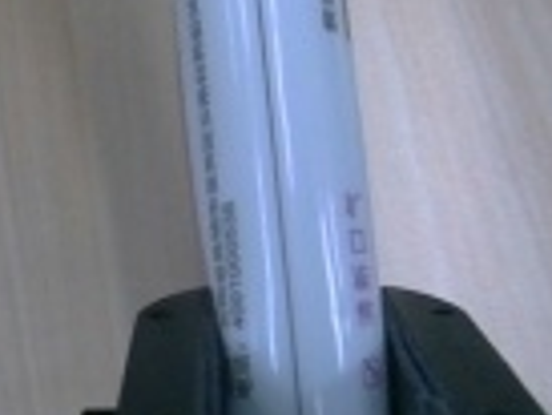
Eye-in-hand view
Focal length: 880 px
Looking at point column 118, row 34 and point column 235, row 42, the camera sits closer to point column 235, row 42.
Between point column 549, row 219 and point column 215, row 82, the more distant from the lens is point column 549, row 219.
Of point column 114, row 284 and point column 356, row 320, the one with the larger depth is point column 114, row 284.
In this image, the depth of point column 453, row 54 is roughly 0.230 m.
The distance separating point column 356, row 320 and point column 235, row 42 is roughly 0.030 m.
